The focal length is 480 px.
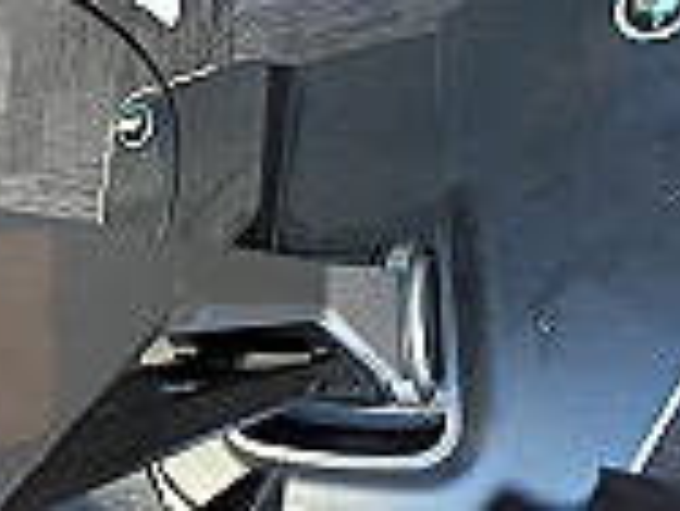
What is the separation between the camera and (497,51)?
40.9cm

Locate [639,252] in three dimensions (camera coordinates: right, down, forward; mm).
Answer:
(214, -2, 331)

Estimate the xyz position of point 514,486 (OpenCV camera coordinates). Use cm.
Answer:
(12.5, 16.6, 33.5)

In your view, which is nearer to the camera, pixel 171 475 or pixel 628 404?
pixel 628 404

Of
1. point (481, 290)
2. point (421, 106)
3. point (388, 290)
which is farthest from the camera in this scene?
point (421, 106)

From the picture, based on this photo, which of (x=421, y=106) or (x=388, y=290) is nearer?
(x=388, y=290)

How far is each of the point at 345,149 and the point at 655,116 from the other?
0.267 meters

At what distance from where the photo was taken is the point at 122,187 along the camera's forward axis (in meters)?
0.548

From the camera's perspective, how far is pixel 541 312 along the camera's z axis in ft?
1.136

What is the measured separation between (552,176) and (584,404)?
0.172 metres

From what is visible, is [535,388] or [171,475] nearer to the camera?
[535,388]

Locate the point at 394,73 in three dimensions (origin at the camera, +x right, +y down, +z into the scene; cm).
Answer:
(5.6, -18.8, 48.9)

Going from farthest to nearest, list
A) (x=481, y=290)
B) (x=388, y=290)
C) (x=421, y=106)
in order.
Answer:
(x=421, y=106) > (x=481, y=290) > (x=388, y=290)

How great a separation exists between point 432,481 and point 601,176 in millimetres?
263

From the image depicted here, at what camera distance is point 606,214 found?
0.345 meters

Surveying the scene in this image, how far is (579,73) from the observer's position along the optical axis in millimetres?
377

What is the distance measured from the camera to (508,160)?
38.2 cm

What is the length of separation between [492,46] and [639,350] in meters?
0.276

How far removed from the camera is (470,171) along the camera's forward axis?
39.1cm

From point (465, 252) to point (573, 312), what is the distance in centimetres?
9.1

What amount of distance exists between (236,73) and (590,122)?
1.177 feet

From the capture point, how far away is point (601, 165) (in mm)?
354

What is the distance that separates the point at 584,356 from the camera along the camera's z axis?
0.331 meters
